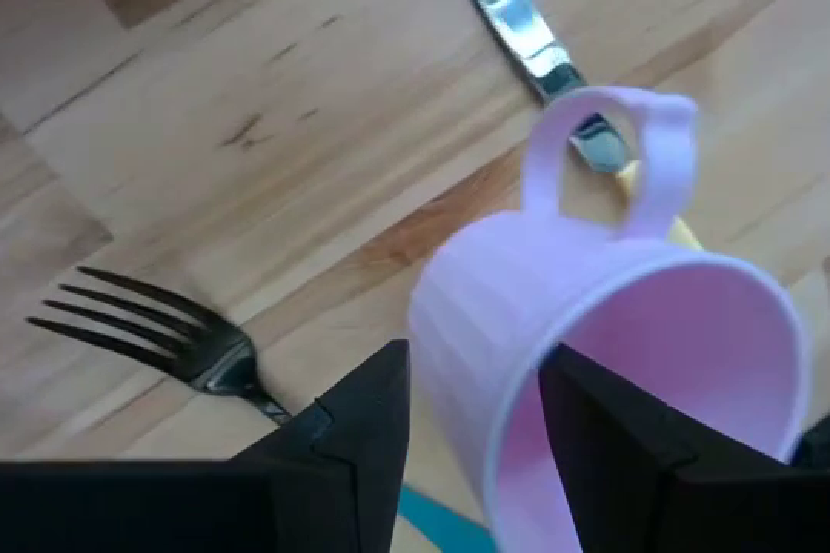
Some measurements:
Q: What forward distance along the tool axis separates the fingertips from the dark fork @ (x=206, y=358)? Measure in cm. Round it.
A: ~5 cm
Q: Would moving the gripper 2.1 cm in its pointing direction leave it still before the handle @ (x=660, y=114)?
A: no
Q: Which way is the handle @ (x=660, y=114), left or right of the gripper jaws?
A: right
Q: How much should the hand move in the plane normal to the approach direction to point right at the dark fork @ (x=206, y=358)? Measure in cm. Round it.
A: 9 cm left / 3 cm down
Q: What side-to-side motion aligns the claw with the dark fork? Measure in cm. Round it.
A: 9 cm left
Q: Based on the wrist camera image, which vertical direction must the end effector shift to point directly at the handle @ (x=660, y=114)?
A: up
